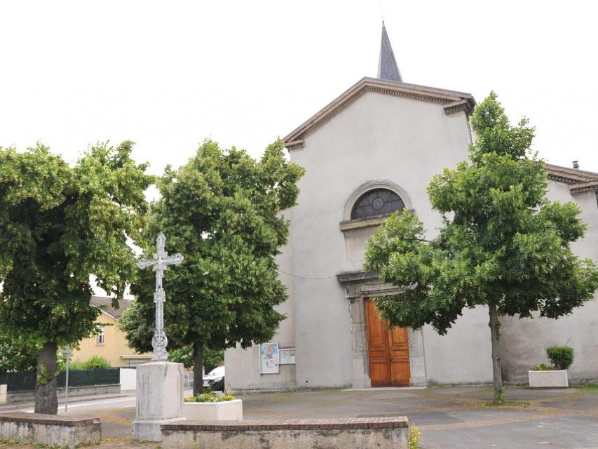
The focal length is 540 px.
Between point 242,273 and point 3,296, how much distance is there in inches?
251

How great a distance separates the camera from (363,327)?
2180cm

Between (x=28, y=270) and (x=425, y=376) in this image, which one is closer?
(x=28, y=270)

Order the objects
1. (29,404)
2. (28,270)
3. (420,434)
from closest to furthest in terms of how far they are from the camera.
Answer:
(420,434)
(28,270)
(29,404)

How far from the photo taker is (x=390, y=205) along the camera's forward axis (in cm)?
2267

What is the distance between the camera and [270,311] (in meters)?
18.2

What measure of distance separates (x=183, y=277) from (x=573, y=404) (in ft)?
36.7

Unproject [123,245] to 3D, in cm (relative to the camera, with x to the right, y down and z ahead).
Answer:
(-434, 51, 1359)

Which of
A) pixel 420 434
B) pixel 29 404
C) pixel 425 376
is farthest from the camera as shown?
pixel 29 404

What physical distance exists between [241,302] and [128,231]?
14.9 ft

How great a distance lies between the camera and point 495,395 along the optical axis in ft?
45.6

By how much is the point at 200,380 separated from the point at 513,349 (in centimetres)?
1142

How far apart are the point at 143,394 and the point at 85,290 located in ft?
15.1

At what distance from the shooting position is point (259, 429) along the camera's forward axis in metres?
8.18

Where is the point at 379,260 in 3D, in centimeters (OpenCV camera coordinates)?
(229, 102, 1535)

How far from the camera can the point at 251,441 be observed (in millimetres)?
8187

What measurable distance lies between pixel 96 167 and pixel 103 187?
1.94ft

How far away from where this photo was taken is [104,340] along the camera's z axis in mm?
49159

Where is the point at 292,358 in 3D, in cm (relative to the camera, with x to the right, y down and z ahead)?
(-27, 571, 2314)

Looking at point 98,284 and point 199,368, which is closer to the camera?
point 98,284

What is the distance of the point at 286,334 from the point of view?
23.6m

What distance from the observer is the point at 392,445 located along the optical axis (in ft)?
24.3

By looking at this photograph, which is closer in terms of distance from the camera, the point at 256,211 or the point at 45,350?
the point at 45,350
